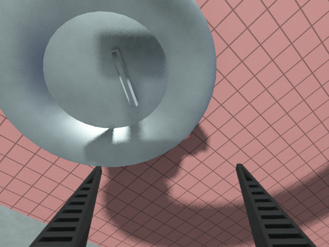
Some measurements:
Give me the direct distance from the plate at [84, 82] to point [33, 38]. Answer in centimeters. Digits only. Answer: 5.3
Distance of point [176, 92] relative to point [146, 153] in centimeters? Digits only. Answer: 7.3
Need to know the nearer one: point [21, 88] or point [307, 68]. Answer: point [21, 88]
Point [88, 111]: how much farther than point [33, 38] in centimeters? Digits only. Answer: 4.4
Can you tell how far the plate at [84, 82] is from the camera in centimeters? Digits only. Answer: 23.1
